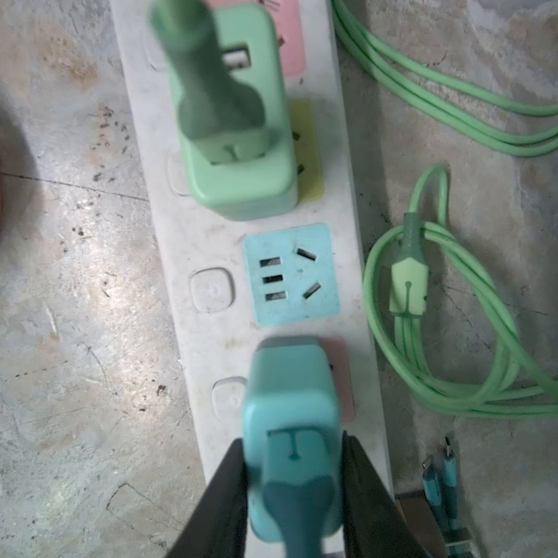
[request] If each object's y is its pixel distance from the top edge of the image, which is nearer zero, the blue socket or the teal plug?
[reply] the blue socket
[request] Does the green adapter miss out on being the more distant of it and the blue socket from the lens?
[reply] yes
